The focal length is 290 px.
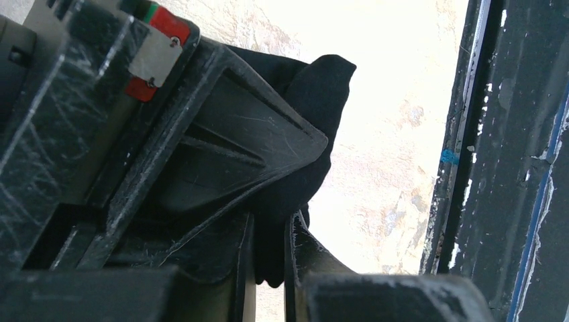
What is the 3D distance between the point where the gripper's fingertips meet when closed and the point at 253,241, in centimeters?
4.4

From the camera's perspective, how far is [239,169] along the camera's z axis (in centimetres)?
10.6

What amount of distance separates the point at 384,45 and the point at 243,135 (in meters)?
0.119

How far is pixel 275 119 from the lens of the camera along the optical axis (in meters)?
0.106

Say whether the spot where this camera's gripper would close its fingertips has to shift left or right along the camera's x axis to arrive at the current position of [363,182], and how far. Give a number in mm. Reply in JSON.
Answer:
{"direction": "right", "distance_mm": 55}

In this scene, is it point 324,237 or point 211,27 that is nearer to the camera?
point 211,27

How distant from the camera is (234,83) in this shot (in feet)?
0.281

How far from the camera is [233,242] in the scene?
92 millimetres

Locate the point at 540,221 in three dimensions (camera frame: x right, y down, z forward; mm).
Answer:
(182, 42, 207)

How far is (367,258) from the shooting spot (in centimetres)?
19.1

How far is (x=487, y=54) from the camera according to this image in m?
0.186

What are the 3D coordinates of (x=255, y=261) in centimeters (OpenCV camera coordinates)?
(-1.3, 3.8, 11.0)

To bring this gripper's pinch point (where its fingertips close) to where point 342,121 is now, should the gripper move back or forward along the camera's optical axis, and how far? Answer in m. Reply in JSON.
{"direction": "forward", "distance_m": 0.025}

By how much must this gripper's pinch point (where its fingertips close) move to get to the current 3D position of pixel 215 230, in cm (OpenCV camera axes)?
(-1.9, 0.1, -4.2)

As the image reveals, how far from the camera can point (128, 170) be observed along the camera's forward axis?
0.069m

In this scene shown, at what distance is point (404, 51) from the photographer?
17.5 centimetres

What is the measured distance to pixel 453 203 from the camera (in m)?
0.198

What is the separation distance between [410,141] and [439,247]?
79 millimetres

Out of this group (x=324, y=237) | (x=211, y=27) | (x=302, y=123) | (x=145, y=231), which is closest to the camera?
(x=145, y=231)

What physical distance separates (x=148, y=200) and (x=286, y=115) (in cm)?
5.4

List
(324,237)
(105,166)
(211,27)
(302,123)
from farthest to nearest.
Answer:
(324,237)
(211,27)
(302,123)
(105,166)

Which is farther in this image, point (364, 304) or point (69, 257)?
point (69, 257)

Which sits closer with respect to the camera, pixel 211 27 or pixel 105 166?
pixel 105 166

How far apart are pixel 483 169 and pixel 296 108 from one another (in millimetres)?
150

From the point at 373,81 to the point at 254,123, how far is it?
0.338 ft

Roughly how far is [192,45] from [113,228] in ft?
0.156

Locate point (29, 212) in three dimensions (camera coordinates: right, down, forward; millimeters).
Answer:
(-47, 9, 52)
